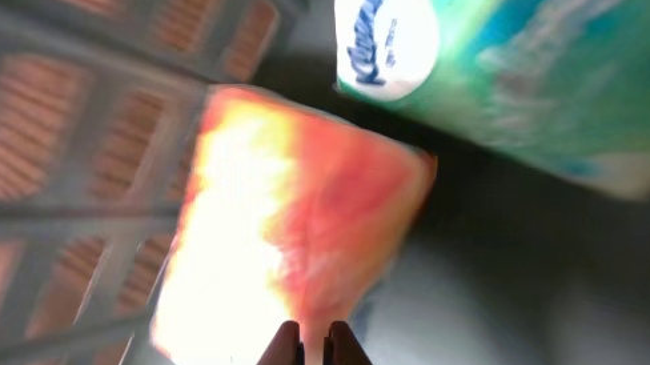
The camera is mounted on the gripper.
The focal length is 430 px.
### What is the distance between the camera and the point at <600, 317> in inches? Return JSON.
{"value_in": 4.2}

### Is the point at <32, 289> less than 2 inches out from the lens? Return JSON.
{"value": false}

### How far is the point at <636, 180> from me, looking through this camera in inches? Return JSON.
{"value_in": 3.5}

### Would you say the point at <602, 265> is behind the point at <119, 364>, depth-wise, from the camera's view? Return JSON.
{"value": false}

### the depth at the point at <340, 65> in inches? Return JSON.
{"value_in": 4.1}

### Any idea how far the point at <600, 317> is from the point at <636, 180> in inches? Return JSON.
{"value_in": 1.5}

